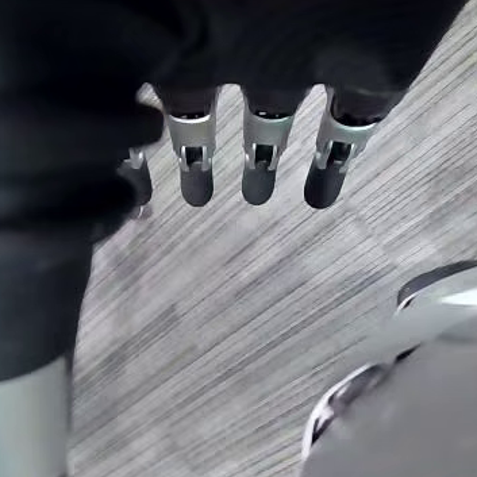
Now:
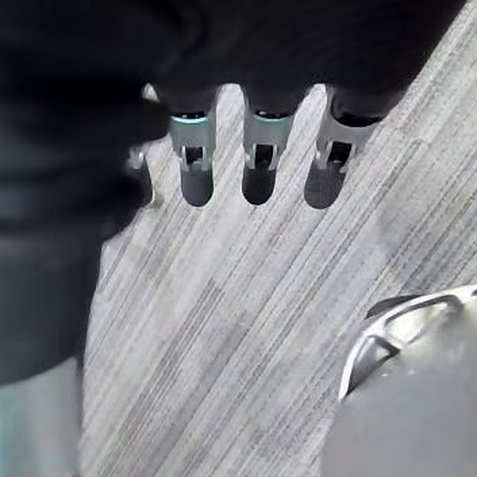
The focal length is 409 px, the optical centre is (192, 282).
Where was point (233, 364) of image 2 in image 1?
[171, 381]
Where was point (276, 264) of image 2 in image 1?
[237, 312]
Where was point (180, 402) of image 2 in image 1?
[117, 393]
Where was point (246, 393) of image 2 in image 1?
[174, 410]
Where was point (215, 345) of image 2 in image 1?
[161, 359]
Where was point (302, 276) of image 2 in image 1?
[255, 333]
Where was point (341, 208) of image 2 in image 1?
[312, 288]
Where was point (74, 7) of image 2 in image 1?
on the gripper
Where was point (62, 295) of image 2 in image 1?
on the gripper
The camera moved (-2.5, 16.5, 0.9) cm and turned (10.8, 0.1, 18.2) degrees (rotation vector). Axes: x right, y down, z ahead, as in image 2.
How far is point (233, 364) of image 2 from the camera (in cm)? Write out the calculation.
Match in image 1: (171, 381)
Lens distortion: small
Without the rotation = (171, 381) rotated by (-10.8, -0.1, -18.2) degrees = (216, 468)
Disparity in y = 468 - 364 = 104 px
Pixels from centre = 468 - 282 = 186 px
Depth = (focal length × move down - pixels from centre × move ahead) / disparity = (409 × 16.5 - 186 × 0.9) / 104 = (6748.5 - 167.4) / 104 = 6581.1 / 104 = 63.3 cm
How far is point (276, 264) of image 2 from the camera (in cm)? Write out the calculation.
Match in image 1: (237, 312)
Lens distortion: small
Without the rotation = (237, 312) rotated by (-10.8, -0.1, -18.2) degrees = (257, 374)
Disparity in y = 374 - 264 = 110 px
Pixels from centre = 374 - 282 = 92 px
Depth = (focal length × move down - pixels from centre × move ahead) / disparity = (409 × 16.5 - 92 × 0.9) / 110 = (6748.5 - 82.8) / 110 = 6665.7 / 110 = 60.6 cm
